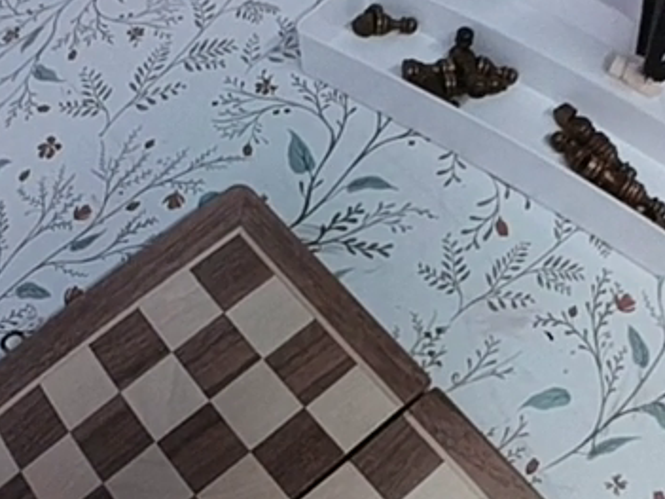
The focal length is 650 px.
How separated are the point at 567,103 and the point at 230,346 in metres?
0.247

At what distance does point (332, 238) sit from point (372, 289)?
3.6cm

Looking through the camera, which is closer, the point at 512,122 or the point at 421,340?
the point at 421,340

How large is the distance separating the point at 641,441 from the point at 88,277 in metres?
0.303

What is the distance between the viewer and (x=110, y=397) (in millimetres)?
278

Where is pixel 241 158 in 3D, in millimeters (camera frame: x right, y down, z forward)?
(-53, -53, 372)

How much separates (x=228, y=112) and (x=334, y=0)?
0.100m

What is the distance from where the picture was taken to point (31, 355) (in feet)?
0.948

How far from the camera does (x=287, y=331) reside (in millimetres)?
292

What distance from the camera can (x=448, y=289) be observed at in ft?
1.082

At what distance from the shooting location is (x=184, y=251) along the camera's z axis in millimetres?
314

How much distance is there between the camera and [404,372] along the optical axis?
0.281 m

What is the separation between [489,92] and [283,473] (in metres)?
0.260

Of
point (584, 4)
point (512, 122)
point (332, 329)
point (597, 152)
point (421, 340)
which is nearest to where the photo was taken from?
point (332, 329)

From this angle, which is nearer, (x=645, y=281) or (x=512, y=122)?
(x=645, y=281)

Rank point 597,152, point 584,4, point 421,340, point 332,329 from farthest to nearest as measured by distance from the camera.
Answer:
point 584,4
point 597,152
point 421,340
point 332,329

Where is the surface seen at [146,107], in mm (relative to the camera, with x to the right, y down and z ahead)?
(-118, -91, 393)

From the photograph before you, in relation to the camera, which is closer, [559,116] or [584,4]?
[559,116]

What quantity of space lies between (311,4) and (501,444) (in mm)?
320

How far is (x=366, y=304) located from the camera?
0.326 metres

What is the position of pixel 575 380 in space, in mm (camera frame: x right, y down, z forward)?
(122, 65, 304)

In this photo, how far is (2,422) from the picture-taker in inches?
10.73

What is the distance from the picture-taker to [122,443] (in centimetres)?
26.7
